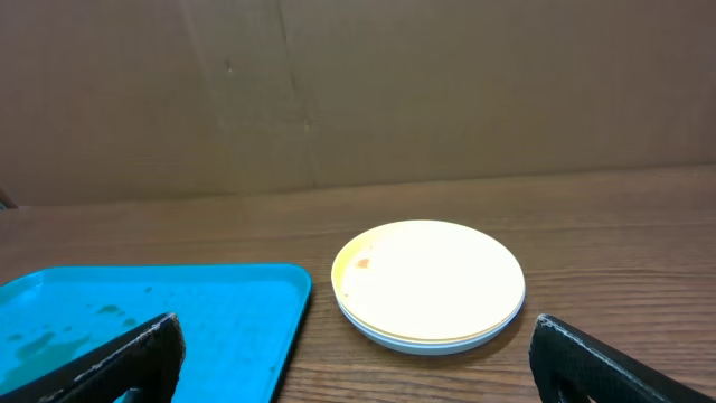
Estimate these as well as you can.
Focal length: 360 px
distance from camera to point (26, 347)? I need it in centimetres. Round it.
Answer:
I'd say 37 cm.
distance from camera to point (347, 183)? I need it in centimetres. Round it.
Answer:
I'd say 64 cm.
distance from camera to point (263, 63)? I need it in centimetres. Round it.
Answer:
I'd say 56 cm.
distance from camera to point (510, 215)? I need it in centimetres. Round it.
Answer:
I'd say 49 cm.
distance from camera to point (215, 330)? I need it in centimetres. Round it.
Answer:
I'd say 36 cm.
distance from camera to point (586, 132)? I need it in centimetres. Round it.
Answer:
I'd say 54 cm.
